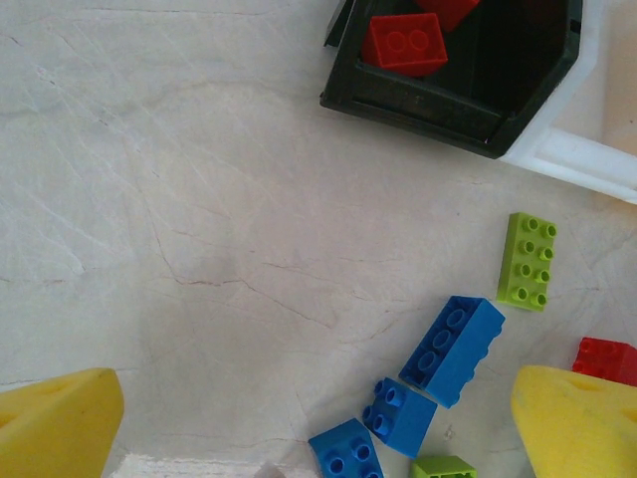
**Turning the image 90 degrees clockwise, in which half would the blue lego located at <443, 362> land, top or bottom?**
bottom

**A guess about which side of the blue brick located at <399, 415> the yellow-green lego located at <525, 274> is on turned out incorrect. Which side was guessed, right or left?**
left

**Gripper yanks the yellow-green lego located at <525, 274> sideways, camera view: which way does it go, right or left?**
left

